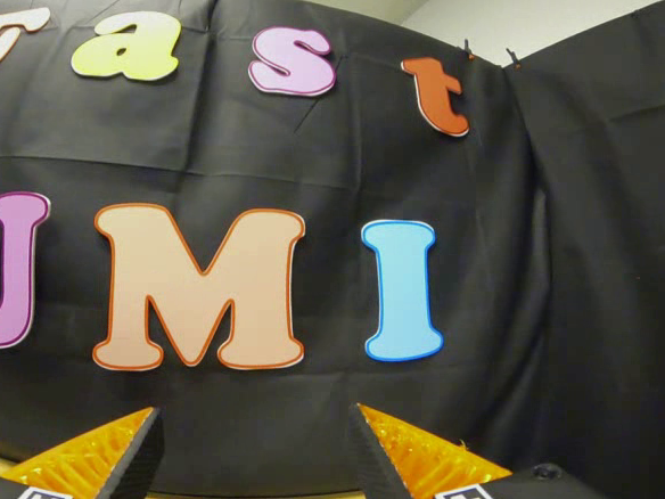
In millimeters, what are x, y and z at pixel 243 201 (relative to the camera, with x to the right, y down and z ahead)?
(-170, -107, 685)

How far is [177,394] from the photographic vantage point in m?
0.555

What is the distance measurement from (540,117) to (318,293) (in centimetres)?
107.2

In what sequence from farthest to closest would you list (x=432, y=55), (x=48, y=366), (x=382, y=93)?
(x=432, y=55), (x=382, y=93), (x=48, y=366)

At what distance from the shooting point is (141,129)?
0.614 m

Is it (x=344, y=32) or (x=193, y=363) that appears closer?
(x=193, y=363)

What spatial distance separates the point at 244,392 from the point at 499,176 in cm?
92.8

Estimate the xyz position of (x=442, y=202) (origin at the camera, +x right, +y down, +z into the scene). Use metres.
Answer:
(0.278, -0.132, 0.884)

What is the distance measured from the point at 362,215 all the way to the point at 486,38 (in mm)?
2234

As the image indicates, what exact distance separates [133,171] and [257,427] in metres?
0.589

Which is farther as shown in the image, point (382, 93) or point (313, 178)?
point (382, 93)

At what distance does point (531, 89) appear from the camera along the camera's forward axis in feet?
3.729

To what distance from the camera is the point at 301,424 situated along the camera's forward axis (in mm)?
606

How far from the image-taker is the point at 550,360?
0.814m

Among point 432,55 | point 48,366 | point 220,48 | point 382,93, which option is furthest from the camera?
point 432,55

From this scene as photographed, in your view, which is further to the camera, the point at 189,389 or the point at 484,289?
the point at 484,289

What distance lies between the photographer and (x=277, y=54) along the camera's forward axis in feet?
2.652

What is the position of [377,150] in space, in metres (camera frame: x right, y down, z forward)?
(0.116, -0.267, 0.856)

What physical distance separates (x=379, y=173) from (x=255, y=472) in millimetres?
768

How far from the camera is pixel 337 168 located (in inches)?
31.42

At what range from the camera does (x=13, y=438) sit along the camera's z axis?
1.378ft

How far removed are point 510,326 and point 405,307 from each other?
32.5 centimetres

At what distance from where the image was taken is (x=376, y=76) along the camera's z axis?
36.75 inches
